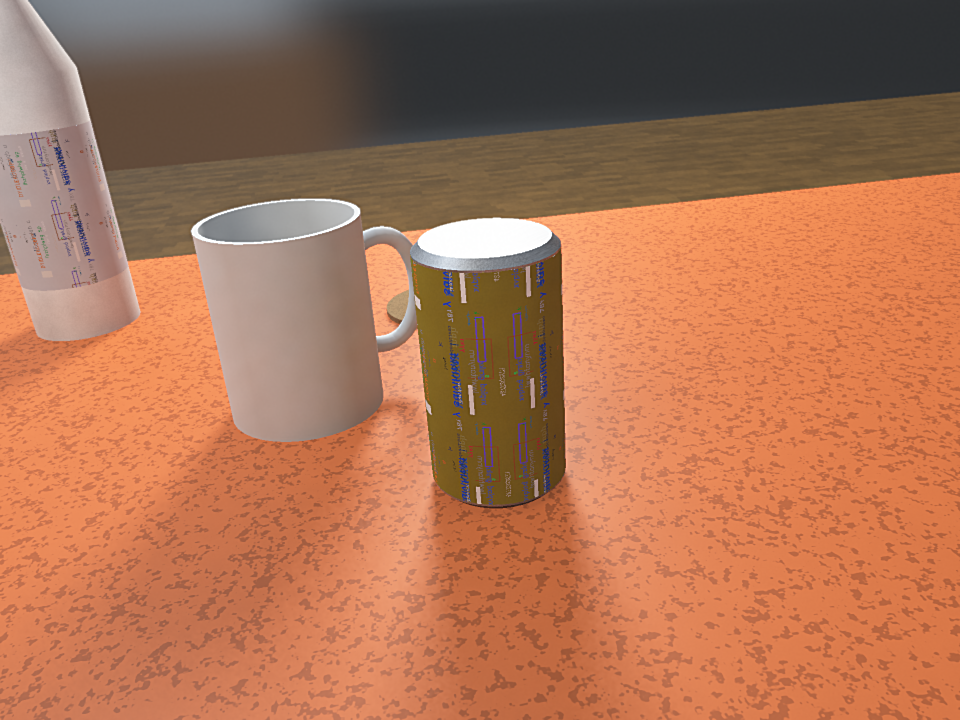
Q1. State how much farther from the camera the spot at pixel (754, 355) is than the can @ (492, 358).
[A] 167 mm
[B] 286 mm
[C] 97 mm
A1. [A] 167 mm

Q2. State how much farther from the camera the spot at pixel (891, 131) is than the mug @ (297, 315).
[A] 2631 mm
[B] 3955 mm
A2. [B] 3955 mm

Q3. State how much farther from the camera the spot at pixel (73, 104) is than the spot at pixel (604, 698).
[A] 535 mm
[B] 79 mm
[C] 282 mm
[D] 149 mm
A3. [C] 282 mm

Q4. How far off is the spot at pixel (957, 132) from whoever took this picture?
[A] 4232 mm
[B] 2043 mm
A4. [A] 4232 mm

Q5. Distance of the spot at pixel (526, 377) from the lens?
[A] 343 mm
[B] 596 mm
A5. [A] 343 mm

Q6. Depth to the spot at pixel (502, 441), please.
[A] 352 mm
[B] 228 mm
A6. [A] 352 mm

